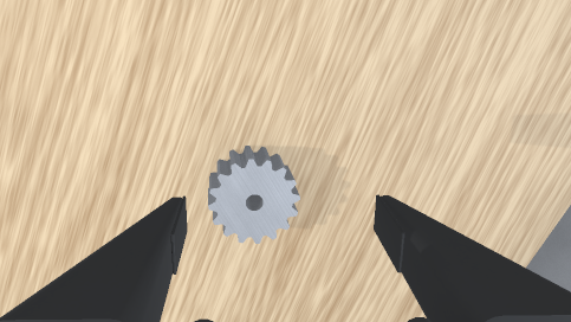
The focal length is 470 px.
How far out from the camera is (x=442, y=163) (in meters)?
0.264

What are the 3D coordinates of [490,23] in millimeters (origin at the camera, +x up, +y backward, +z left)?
(70, -242, -103)

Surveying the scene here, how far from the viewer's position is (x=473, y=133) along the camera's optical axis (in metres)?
0.260

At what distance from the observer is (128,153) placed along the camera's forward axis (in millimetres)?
234

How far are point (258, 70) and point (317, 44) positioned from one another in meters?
0.032

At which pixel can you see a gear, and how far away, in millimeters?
[247,182], 225 millimeters

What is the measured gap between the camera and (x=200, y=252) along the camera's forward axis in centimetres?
25.8

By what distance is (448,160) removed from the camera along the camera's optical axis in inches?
10.37

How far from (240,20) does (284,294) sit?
15.6 cm

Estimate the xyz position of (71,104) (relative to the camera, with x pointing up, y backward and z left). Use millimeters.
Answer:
(28, -221, 106)

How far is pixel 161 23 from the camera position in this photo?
21.6cm

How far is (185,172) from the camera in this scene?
0.242 meters

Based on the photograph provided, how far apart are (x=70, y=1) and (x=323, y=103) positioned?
0.432 ft

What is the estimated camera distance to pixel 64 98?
0.220 m
